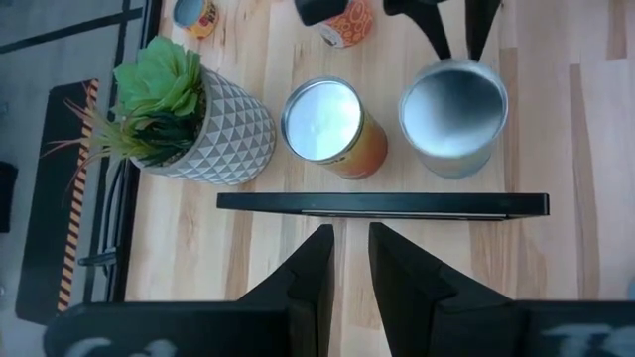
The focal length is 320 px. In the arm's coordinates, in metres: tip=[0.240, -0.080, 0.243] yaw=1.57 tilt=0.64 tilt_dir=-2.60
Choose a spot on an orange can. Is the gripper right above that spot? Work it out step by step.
Orange can: at (329, 130)
Going straight down, the gripper lands at: (416, 240)
Gap right in the image ≈ -0.047 m
Gap up in the image ≈ 0.083 m
Image right, in the arm's axes = (cos(yaw), sin(yaw)) = (cos(1.57), sin(1.57)) = (0.001, 1.000)
Image up, in the arm's axes = (-sin(yaw), cos(yaw)) = (-1.000, 0.001)
Move = gap right × image right + gap up × image up = -0.047 × (0.001, 1.000) + 0.083 × (-1.000, 0.001) = (-0.083, -0.047) m
New position = tip + move = (0.240, -0.080) + (-0.083, -0.047) = (0.157, -0.127) m
Length of the move = √((-0.083)² + (-0.047)²) = 0.095 m
Lined up (within 0.02 m)? 0.095 ≥ 0.02, so no
